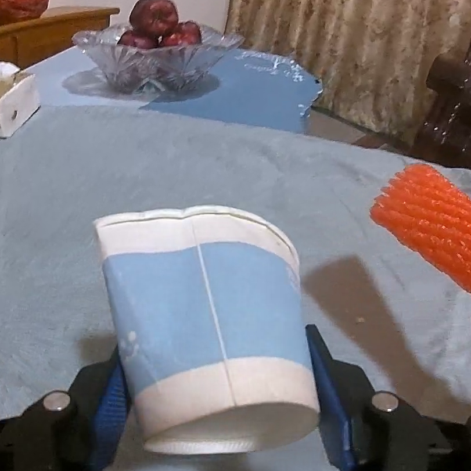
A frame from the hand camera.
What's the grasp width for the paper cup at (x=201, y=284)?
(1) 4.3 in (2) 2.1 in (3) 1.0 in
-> (2)
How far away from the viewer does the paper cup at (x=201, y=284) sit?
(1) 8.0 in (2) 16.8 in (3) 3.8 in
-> (3)
